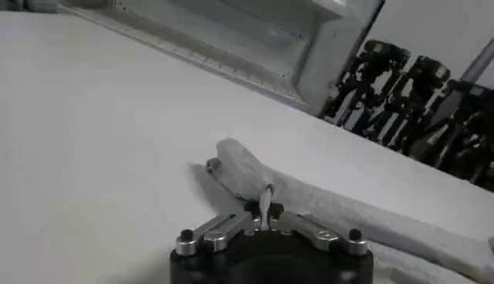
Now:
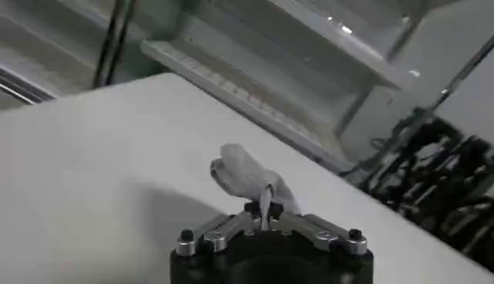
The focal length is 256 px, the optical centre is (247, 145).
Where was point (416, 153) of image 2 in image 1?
[372, 85]
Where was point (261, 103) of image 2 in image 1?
[205, 59]
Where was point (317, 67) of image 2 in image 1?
[261, 16]
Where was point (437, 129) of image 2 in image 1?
[383, 53]
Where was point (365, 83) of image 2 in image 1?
[313, 24]
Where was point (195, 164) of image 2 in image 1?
[75, 74]
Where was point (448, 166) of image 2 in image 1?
[404, 93]
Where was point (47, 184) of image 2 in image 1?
out of view
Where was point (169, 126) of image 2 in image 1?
[48, 46]
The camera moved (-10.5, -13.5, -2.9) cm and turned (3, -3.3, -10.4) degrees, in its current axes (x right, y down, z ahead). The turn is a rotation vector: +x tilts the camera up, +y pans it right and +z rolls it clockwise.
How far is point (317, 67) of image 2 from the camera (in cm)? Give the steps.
Match in image 1: (261, 16)
Lens distortion: small
With the camera's turn undone = (261, 16) rotated by (-3, 3.3, 10.4) degrees = (297, 37)
Shift in y = 37 - 67 = -30 px
Pixels from centre = 37 - 145 = -108 px
Depth = (focal length * move down - pixels from centre * move ahead) / shift = (256 * (-13.5) - (-108) * (-2.9)) / (-30) = (-3456 - 313.2) / (-30) = -3769.2 / (-30) = 125.6 cm
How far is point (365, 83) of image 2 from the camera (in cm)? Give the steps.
Match in image 1: (313, 24)
Lens distortion: small
With the camera's turn undone = (313, 24) rotated by (-3, 3.3, 10.4) degrees = (347, 53)
Shift in y = 53 - 83 = -30 px
Pixels from centre = 53 - 145 = -92 px
Depth = (focal length * move down - pixels from centre * move ahead) / shift = (256 * (-13.5) - (-92) * (-2.9)) / (-30) = (-3456 - 266.8) / (-30) = -3722.8 / (-30) = 124.1 cm
